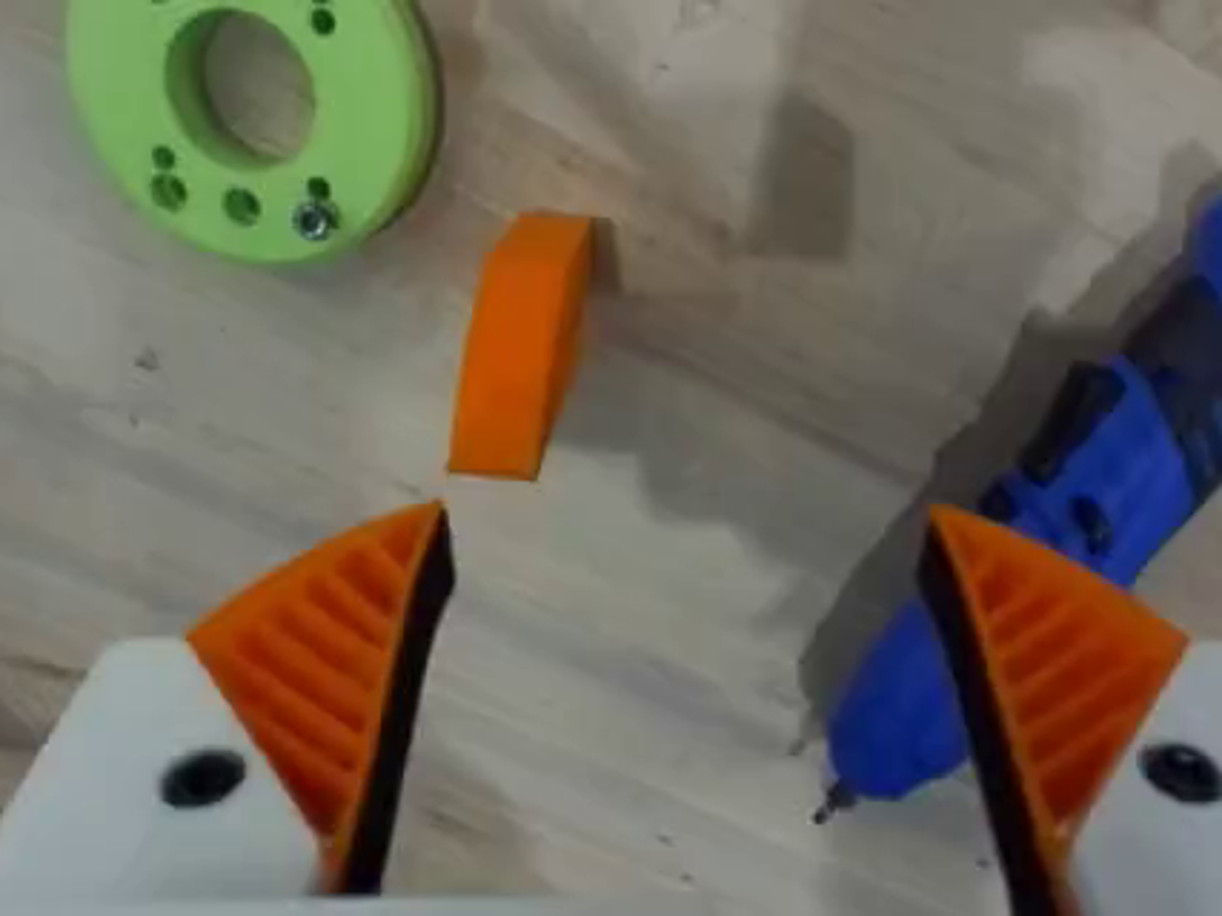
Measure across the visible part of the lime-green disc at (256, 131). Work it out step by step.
Physical span ≈ 8.8 cm
Opposite edges: (90, 131), (436, 131)
Span in pixels = 436 - 90 = 346 px
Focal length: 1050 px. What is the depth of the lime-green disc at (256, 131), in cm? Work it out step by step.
Depth = focal length * physical span / span in pixels = 1050 * 8.8 / 346 = 26.7 cm
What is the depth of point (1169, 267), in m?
0.287
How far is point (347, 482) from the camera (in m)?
0.331
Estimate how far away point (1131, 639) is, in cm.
12.1
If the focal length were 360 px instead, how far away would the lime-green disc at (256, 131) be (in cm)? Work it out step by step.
Depth = focal length * physical span / span in pixels = 360 * 8.8 / 346 = 9.2 cm
